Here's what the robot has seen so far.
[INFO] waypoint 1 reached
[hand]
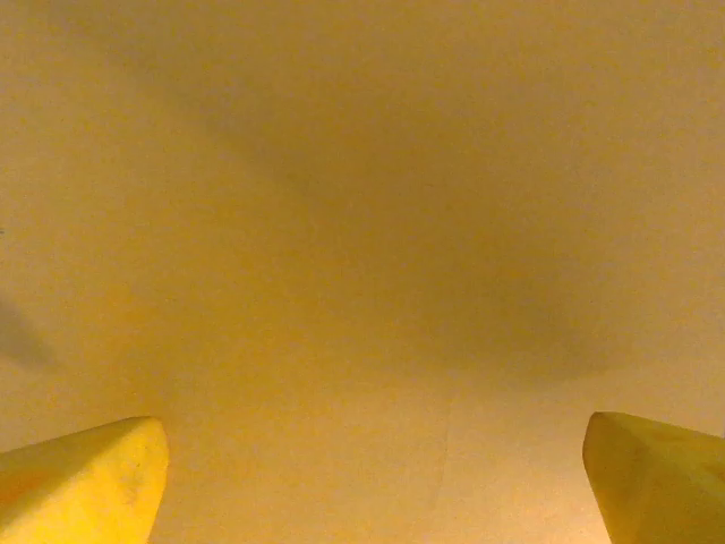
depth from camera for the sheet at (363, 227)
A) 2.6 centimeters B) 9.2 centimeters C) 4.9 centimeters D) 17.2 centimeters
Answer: B)
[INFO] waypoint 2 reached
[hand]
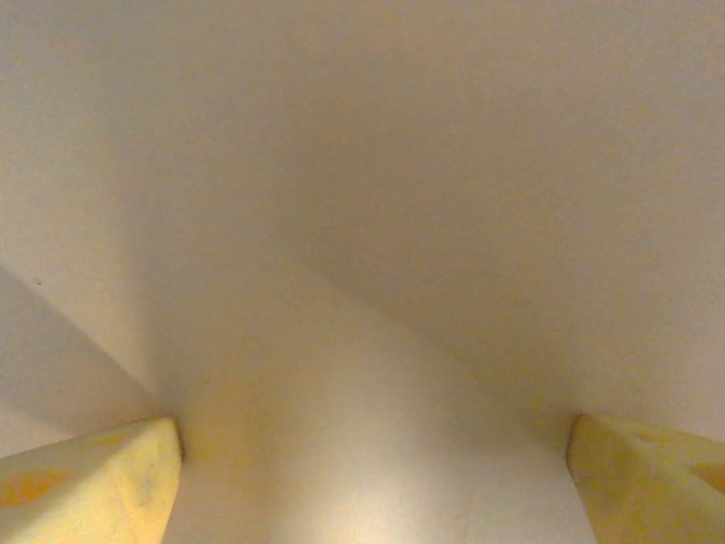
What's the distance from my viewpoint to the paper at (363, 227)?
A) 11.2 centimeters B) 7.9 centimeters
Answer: B)
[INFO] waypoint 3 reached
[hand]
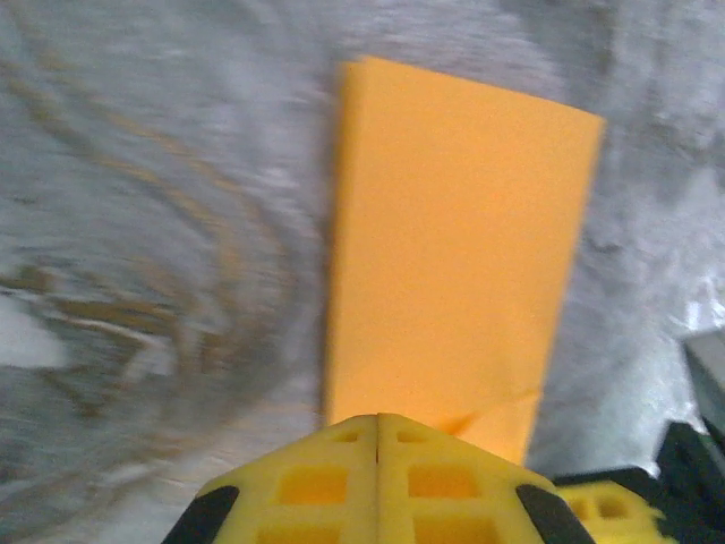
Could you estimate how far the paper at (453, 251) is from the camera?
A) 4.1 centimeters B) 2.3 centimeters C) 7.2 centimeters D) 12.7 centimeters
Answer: D)
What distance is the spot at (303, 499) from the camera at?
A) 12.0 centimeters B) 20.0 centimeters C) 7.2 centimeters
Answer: C)
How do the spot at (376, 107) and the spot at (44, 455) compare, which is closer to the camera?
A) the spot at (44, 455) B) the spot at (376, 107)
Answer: A)
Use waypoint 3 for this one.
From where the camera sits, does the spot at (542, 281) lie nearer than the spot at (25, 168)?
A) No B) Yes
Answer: A)
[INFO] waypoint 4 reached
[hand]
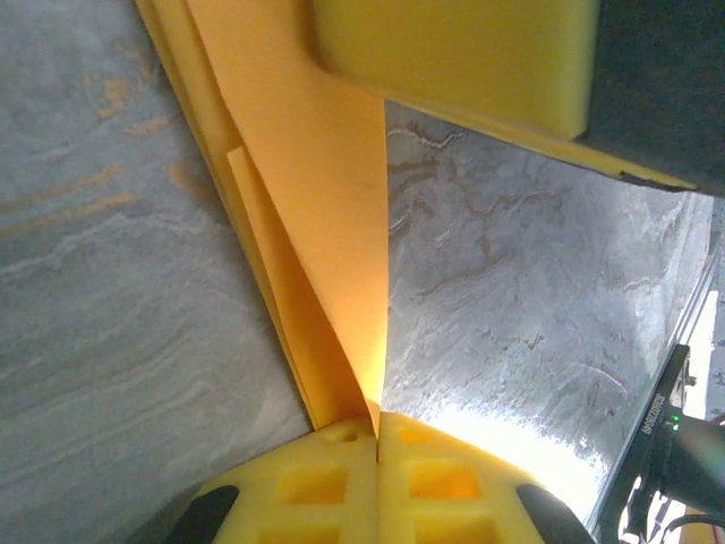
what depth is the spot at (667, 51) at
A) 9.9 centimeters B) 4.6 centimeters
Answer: B)
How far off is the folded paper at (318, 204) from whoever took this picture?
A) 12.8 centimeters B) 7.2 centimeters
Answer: B)
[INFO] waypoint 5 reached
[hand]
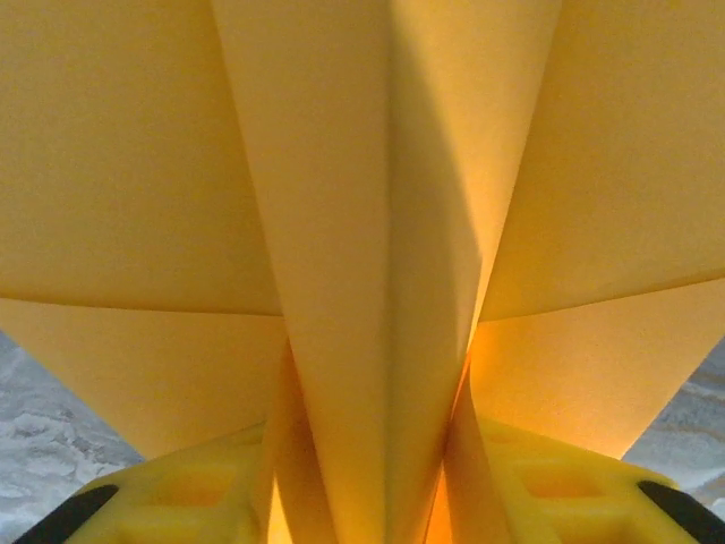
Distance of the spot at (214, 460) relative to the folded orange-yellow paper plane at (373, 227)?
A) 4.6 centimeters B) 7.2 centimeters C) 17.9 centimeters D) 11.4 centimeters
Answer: A)
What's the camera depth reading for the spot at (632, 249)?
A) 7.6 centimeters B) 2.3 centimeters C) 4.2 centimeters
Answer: A)
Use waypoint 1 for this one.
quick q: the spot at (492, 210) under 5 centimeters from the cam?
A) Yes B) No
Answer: B)
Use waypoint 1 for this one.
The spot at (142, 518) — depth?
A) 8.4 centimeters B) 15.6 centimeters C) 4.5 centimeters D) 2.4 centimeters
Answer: A)
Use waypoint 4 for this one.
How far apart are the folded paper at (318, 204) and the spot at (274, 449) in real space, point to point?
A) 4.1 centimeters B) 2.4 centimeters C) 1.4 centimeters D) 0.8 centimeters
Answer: A)
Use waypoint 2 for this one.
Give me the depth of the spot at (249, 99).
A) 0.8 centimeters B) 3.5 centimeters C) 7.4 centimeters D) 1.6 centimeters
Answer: C)
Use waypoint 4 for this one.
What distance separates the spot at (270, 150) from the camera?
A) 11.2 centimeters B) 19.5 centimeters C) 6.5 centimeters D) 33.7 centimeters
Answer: C)
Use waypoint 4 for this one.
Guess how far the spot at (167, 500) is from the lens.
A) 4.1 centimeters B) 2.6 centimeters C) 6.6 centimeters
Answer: C)
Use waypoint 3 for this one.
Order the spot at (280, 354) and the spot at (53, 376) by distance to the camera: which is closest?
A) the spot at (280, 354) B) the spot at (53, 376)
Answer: B)
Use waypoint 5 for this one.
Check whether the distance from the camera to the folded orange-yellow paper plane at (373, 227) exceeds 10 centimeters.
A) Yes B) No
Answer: B)
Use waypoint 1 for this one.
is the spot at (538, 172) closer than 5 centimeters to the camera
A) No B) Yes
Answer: A)
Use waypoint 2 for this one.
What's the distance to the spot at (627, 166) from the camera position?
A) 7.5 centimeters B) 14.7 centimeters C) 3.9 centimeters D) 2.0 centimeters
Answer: A)
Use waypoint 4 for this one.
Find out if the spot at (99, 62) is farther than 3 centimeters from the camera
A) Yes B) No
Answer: A)
